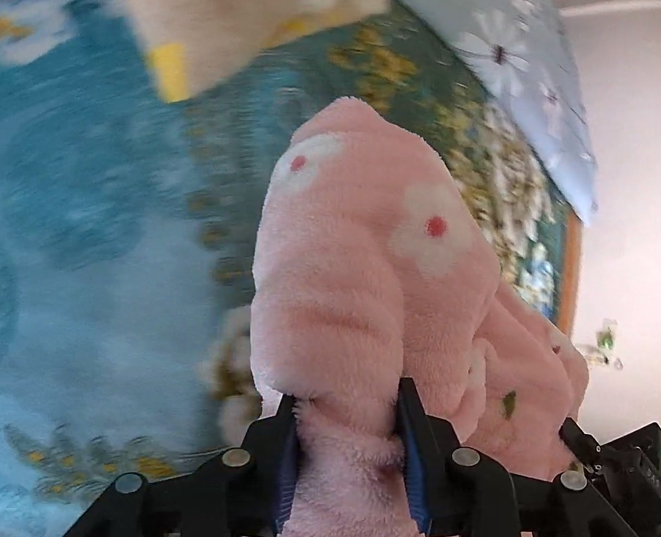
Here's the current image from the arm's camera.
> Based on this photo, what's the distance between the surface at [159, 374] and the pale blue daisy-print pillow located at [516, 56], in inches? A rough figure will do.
30 inches.
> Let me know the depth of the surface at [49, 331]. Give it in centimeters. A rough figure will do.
18 centimeters.
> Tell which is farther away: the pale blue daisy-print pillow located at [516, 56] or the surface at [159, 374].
The pale blue daisy-print pillow located at [516, 56].
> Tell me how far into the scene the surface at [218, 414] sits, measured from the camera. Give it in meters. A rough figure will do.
0.27 meters.
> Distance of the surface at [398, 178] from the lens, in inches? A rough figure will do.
6 inches.
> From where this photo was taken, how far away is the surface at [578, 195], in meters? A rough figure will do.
0.79 meters.
